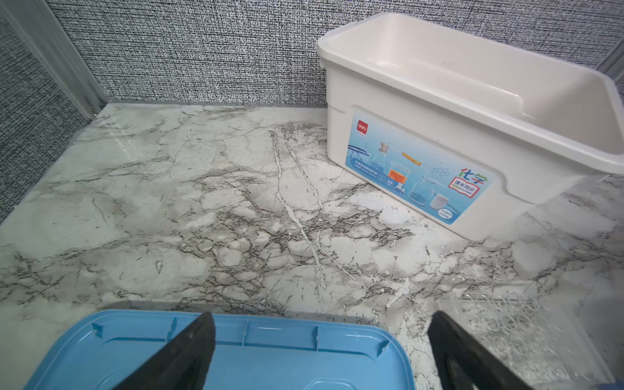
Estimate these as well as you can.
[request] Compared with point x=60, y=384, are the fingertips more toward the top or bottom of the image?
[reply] top
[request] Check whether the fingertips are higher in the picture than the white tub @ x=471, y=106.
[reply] no
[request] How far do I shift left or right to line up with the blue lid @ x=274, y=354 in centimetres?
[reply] left 4.5
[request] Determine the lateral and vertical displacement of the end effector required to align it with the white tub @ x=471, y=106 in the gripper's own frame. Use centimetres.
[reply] right 14.2, then up 7.0
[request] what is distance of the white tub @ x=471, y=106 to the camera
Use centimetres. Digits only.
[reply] 20.3
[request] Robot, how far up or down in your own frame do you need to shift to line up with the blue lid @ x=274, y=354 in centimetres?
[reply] down 13.7
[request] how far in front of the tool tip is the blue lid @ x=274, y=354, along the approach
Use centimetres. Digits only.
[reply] 6.8
